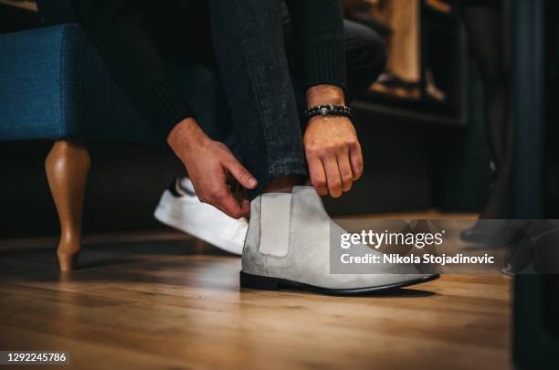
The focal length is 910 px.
> Could you figure out which of the point at (83, 123) and the knit sweater cuff at pixel (325, 61) is farther away?
the point at (83, 123)
> Of the two, the white sneaker at pixel (200, 217) and the black beaded bracelet at pixel (328, 111), which one is farther back?
the white sneaker
> Let me know the depth of the tapered wood furniture leg at pixel (68, 195). Measure in meters.
around 1.59 metres
> How far does the black rubber sole at pixel (317, 290) lie from the point of view of this shot, in meters?
around 1.29 metres
> Range to the grey ankle boot at pixel (306, 250), in meters?
around 1.28 metres
